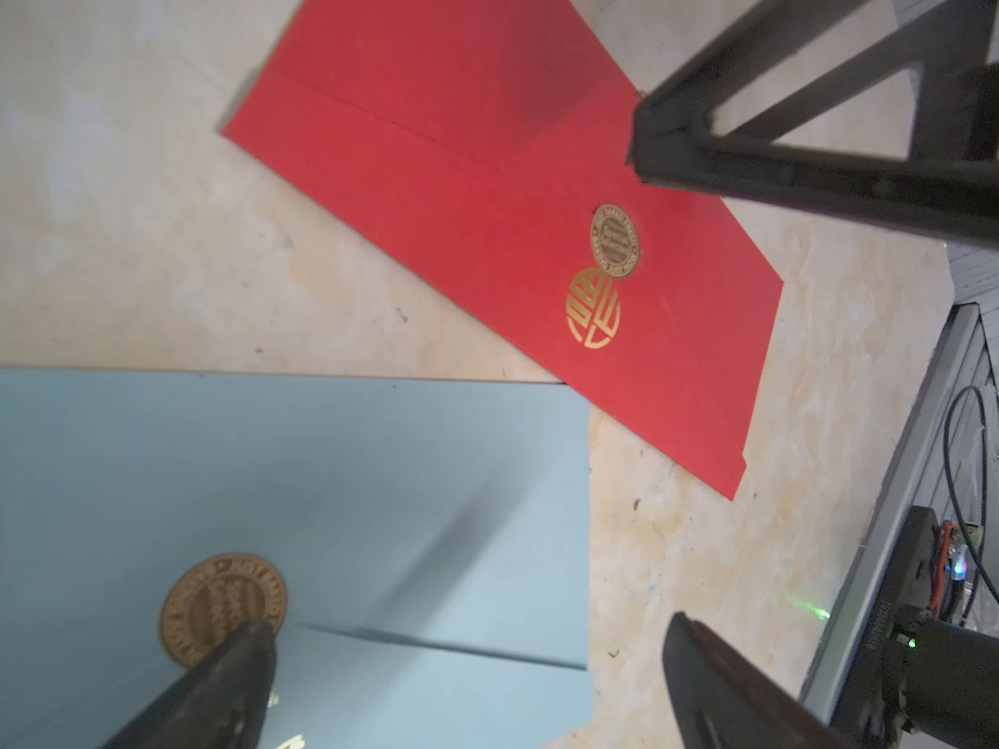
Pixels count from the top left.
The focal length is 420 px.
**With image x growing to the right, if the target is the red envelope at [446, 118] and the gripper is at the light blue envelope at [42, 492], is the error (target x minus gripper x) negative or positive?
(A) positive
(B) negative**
(A) positive

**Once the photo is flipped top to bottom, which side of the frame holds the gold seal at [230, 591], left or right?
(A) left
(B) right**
(A) left

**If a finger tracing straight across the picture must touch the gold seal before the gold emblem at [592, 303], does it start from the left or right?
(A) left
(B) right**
(A) left

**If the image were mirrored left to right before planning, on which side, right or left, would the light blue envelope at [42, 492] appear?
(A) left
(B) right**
(B) right

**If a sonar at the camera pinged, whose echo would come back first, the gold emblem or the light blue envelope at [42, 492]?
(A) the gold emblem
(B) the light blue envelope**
(B) the light blue envelope

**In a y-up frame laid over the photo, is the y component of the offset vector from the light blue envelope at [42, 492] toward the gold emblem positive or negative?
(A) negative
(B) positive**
(B) positive

